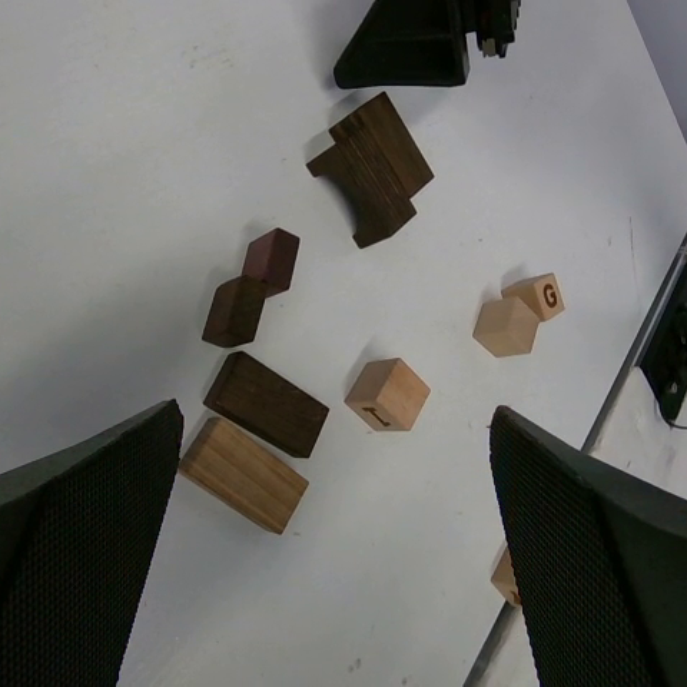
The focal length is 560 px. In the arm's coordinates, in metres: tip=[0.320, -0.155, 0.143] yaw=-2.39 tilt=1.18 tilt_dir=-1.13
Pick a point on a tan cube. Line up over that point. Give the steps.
Tan cube: at (387, 397)
Going straight down, the gripper lands at: (168, 429)
Gap right in the image ≈ 0.108 m
Gap up in the image ≈ 0.021 m
Image right, in the arm's axes = (cos(yaw), sin(yaw)) = (cos(-2.39), sin(-2.39)) = (-0.731, -0.683)
Image up, in the arm's axes = (-sin(yaw), cos(yaw)) = (0.683, -0.731)
Move = gap right · image right + gap up · image up = 0.108 · (-0.731, -0.683) + 0.021 · (0.683, -0.731) = (-0.065, -0.089) m
New position = tip + move = (0.320, -0.155) + (-0.065, -0.089) = (0.255, -0.244) m
Length of the move = √((-0.065)² + (-0.089)²) = 0.110 m
Lined up before the move (within 0.02 m)? 0.110 ≥ 0.02, so no
